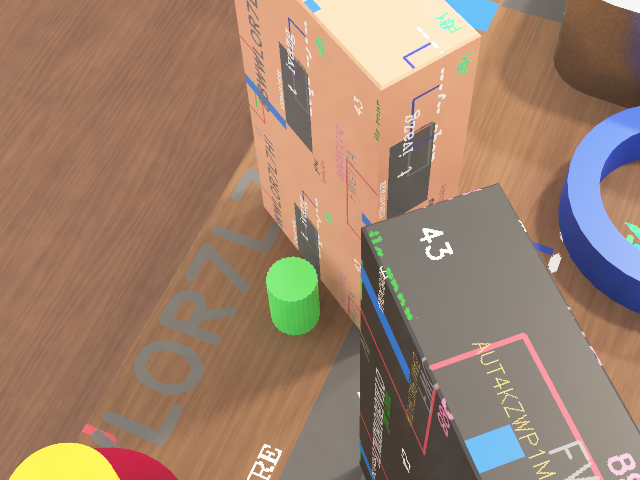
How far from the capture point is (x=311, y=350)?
16.92 inches

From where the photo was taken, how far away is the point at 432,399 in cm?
23.3

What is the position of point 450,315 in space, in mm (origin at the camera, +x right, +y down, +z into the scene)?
(31, 18, 235)

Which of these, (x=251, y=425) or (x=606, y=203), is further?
(x=606, y=203)

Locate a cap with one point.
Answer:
(293, 295)

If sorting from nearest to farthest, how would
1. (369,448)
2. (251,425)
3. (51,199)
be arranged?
(369,448) → (251,425) → (51,199)

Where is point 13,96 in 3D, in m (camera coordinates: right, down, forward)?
(-0.450, -0.211, 1.452)

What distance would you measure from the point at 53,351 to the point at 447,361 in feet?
3.510

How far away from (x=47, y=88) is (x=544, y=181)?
3.694 ft

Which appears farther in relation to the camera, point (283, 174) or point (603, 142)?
point (603, 142)

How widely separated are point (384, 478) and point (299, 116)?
5.22 inches

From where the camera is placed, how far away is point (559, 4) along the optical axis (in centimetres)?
53.4

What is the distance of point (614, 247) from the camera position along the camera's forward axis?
1.392ft

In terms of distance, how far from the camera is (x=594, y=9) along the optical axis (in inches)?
17.96

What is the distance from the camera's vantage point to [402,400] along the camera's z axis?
269 mm

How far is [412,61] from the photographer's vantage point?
29.0 cm

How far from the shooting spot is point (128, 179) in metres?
1.366

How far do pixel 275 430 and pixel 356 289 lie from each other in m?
0.068
